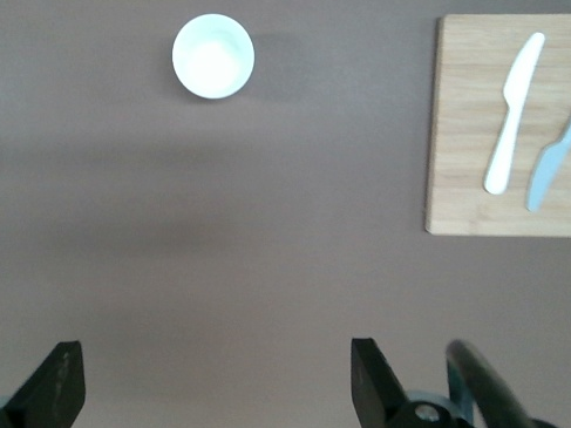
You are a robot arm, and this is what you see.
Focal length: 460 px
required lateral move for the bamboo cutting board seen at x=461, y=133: Right.
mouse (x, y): Mouse not visible.
